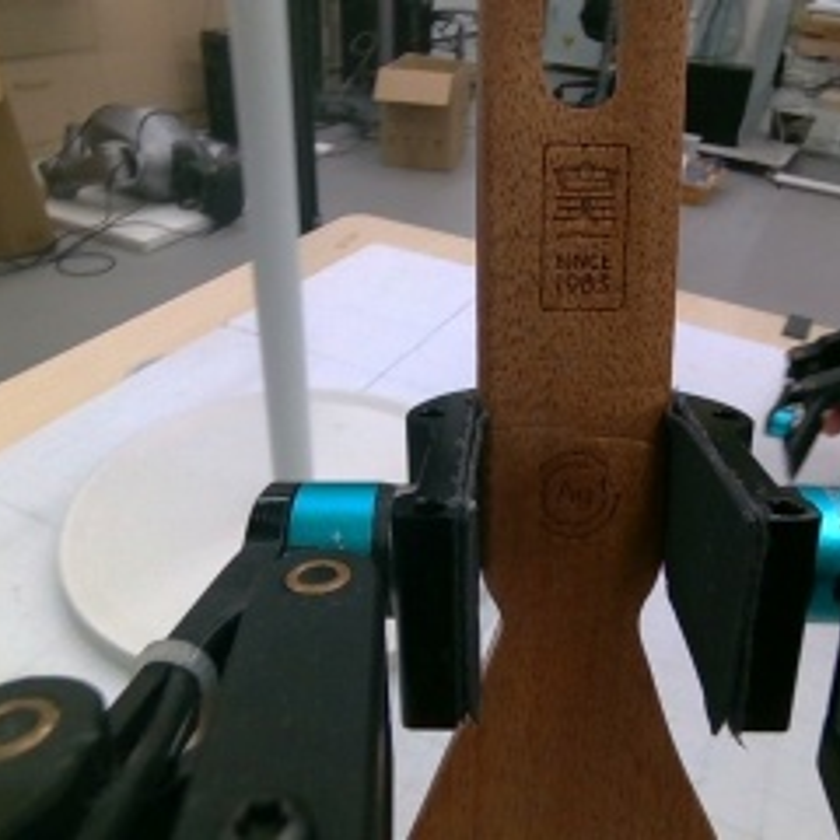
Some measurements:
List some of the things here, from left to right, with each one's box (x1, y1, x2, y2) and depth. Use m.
white round plate: [60, 392, 406, 658], 0.346 m
white pole: [228, 0, 312, 480], 0.323 m
cardboard box: [374, 52, 472, 172], 2.854 m
cardboard box: [679, 172, 724, 206], 2.910 m

